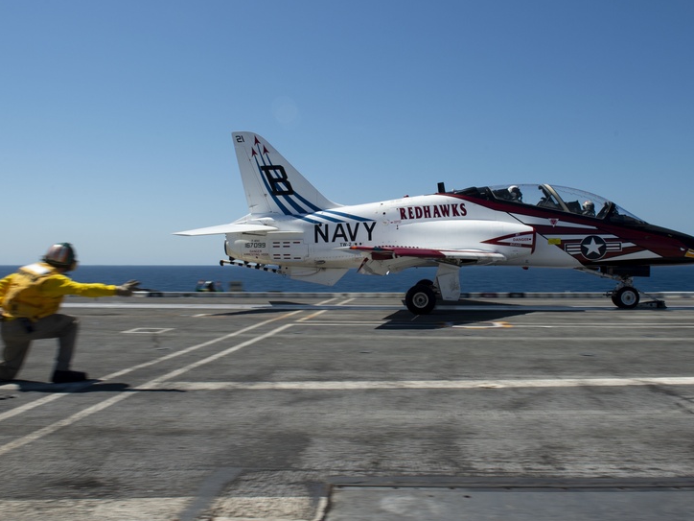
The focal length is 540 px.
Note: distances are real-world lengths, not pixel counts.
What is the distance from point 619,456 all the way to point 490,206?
43.0 ft

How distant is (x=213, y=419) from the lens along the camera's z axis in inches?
197

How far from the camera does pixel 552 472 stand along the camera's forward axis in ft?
12.0

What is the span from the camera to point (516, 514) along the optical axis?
9.93ft

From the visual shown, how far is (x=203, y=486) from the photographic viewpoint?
3.47 metres

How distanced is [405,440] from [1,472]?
288 cm

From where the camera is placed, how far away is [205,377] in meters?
6.87

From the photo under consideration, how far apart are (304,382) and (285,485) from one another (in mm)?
3123

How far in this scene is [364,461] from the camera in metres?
3.88

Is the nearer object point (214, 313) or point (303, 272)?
point (214, 313)

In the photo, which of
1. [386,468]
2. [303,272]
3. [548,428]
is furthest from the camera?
[303,272]

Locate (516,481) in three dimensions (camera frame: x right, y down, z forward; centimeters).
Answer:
(109, 141, 351)

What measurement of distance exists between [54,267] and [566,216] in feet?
45.1

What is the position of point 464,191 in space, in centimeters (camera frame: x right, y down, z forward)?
(371, -218, 1688)

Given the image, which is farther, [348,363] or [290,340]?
[290,340]

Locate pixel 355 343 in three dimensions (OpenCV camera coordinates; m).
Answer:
(0.15, 1.48, 9.62)

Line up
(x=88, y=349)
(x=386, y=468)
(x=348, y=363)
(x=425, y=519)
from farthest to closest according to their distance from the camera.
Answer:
(x=88, y=349) → (x=348, y=363) → (x=386, y=468) → (x=425, y=519)

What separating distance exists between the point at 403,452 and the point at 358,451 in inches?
13.0

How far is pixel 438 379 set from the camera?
6.64m

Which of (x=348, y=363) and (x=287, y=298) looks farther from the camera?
(x=287, y=298)

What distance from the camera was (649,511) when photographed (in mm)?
3045

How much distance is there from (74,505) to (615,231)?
15.8 m

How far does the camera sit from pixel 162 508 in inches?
125
